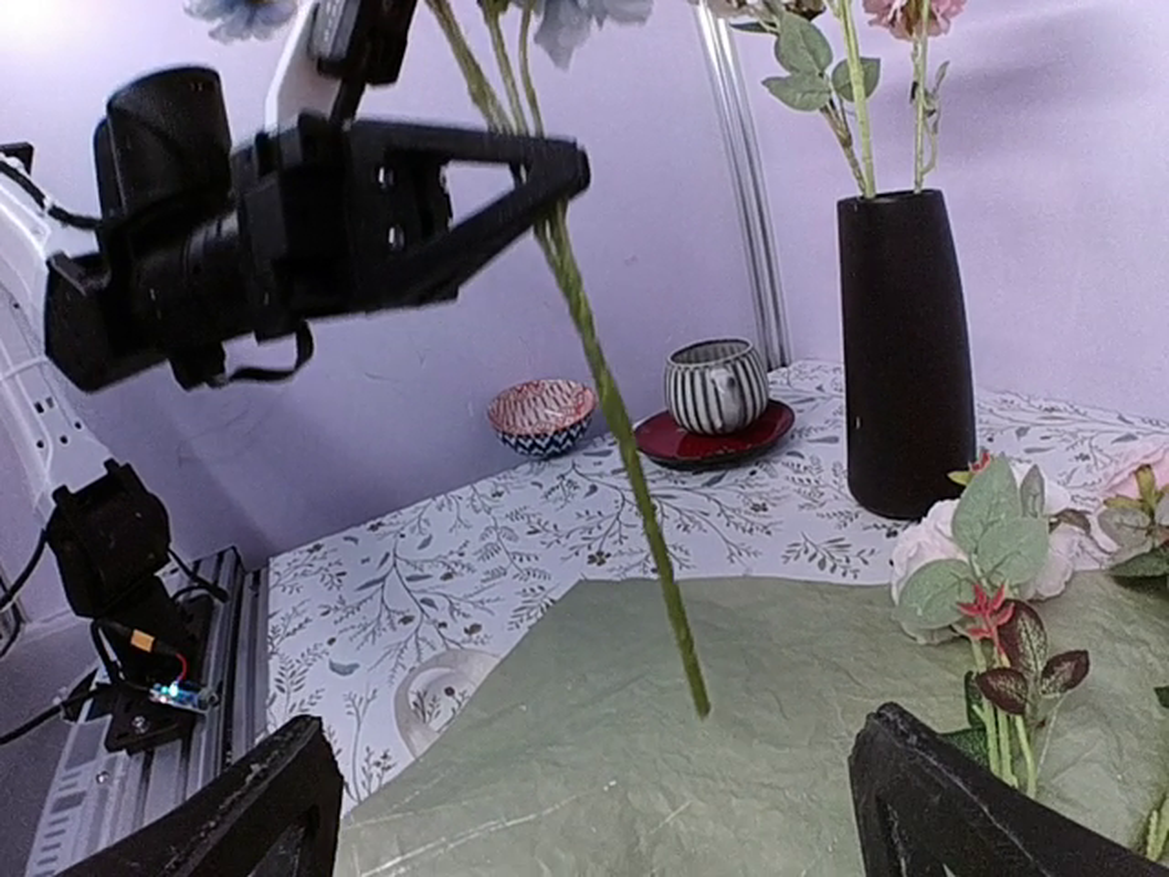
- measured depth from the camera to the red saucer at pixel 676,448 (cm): 57.4
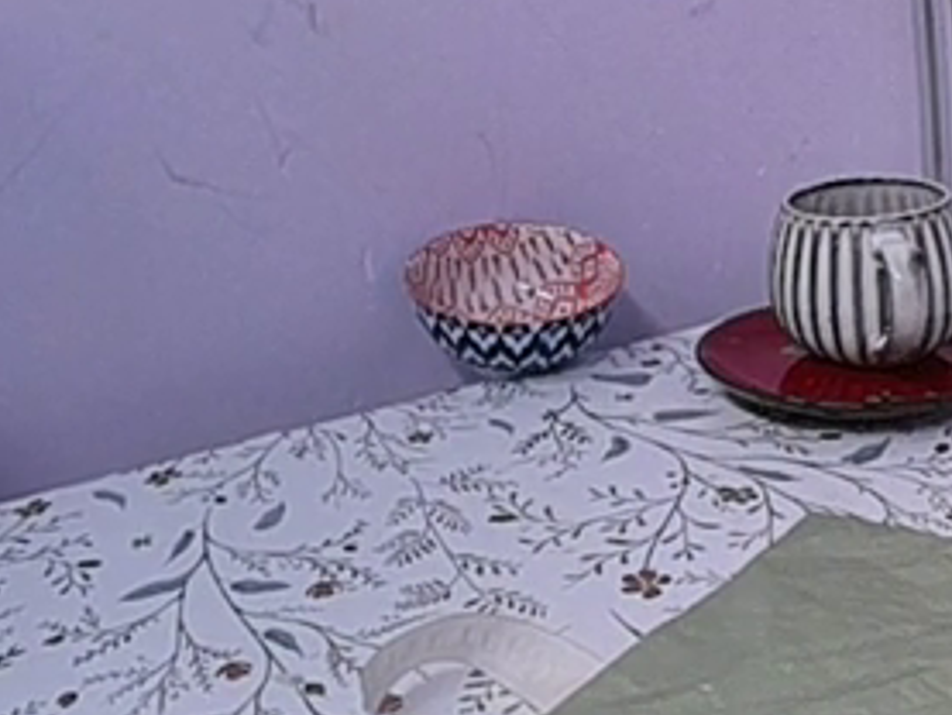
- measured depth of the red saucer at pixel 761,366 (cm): 52.8
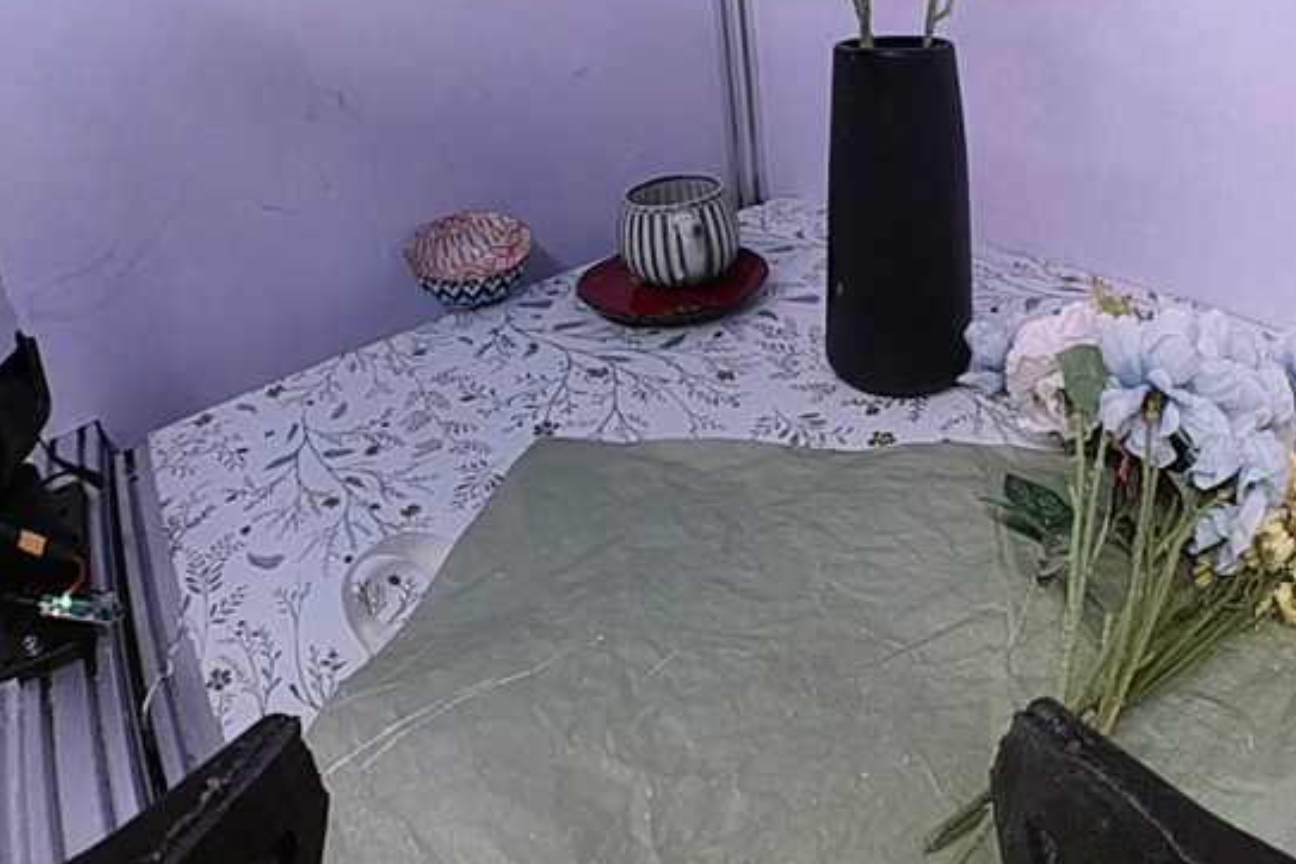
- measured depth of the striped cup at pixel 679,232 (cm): 62.4
